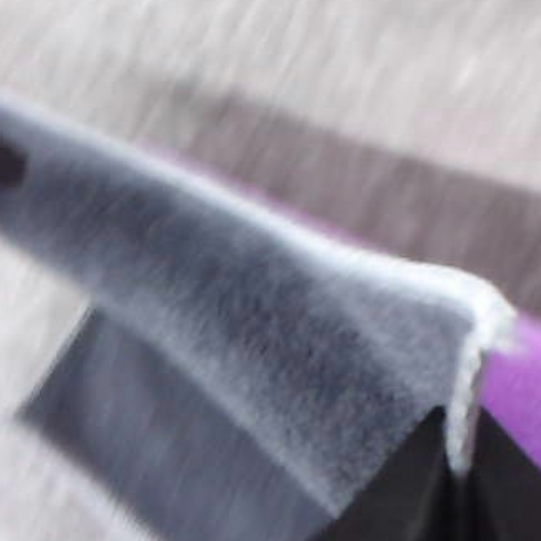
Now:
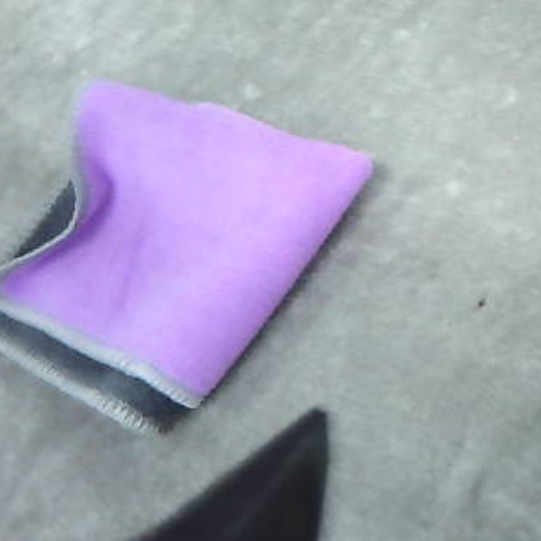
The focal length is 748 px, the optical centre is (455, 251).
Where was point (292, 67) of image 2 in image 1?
[224, 84]
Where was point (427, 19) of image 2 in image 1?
out of view
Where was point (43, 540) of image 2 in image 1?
out of view
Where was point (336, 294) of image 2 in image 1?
hidden
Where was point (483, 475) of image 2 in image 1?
out of view
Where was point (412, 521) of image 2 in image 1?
out of view
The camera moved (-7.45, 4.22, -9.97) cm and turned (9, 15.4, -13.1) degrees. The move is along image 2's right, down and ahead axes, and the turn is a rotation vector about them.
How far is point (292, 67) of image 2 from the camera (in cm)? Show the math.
In image 1: (224, 84)
Lens distortion: small
With the camera's turn undone = (224, 84) rotated by (-9, -15.4, 13.1) degrees = (27, 115)
Disparity in x = 27 - 292 = -265 px
Pixels from centre = 27 - 455 = -428 px
Depth = (focal length × move right - pixels from centre × move ahead) / disparity = (748 × (-7.45) - (-428) × (-9.97)) / (-265) = (-5572.6 - 4267.16) / (-265) = -9839.76 / (-265) = 37.1 cm
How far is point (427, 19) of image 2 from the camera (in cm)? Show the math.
In image 1: out of view, so can't triangulate
Depth ≈ 36.8 cm
